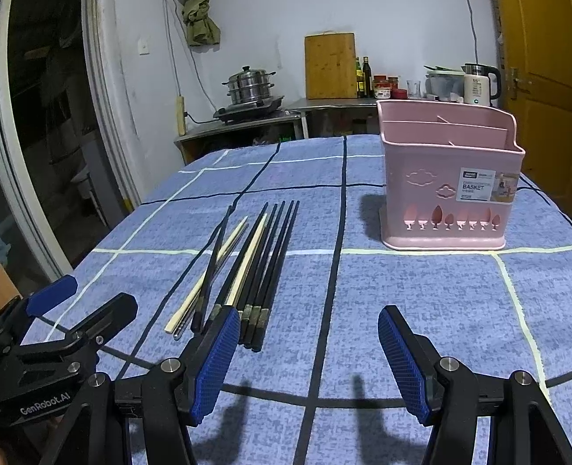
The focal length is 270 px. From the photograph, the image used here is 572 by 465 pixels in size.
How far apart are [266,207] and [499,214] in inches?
11.76

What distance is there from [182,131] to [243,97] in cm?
39.7

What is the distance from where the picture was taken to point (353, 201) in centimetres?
35.4

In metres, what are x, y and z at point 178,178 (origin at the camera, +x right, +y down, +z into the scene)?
(-0.253, -0.126, 0.592)

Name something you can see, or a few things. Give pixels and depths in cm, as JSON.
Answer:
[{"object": "pink utensil basket", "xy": [448, 187], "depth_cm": 21.3}, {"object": "kettle", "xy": [480, 84], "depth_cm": 90.1}]

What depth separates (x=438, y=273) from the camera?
0.708ft

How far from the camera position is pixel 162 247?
0.34 meters

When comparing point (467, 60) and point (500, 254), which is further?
point (467, 60)

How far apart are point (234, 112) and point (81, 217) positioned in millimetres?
2617

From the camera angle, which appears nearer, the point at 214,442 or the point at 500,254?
the point at 214,442

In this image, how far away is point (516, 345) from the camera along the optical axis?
133mm

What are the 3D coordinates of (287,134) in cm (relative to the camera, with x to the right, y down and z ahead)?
(0.4, -50.9, 135.5)

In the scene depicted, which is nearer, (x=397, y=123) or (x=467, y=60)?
(x=397, y=123)

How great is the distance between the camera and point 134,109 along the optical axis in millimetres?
1093

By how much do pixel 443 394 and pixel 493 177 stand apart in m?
0.22

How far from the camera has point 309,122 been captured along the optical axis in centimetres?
135.7

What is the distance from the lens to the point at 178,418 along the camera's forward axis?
0.172 ft

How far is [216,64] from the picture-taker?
5.134 feet
